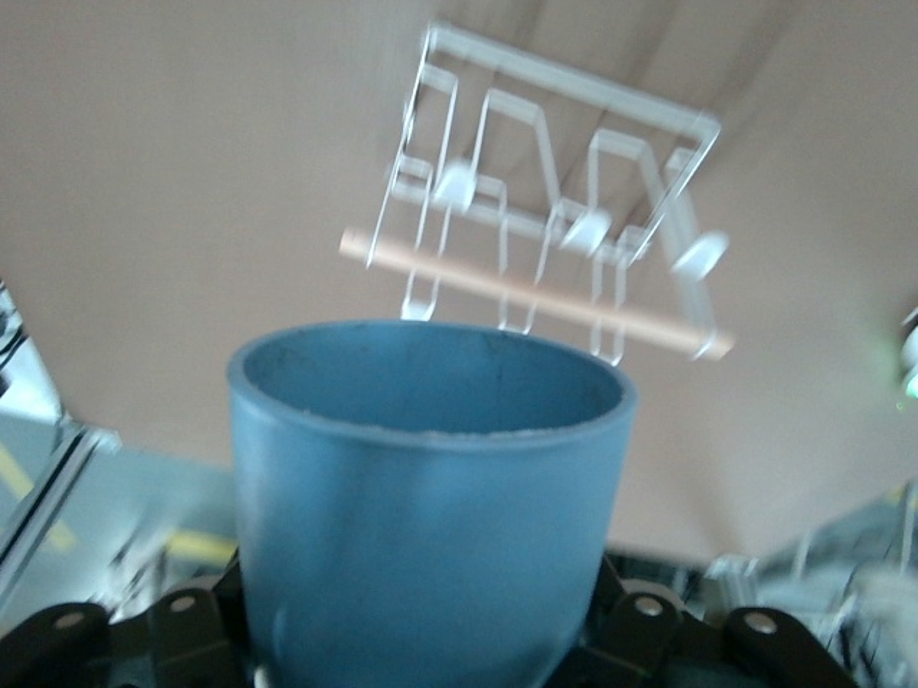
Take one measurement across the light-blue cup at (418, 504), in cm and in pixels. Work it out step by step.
Physical span ≈ 6.5 cm
Opposite edges: (237, 504), (611, 504)
Apparent span = 611 − 237 = 374 px
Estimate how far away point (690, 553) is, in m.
1.008
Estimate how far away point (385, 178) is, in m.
0.482
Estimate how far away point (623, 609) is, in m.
0.109
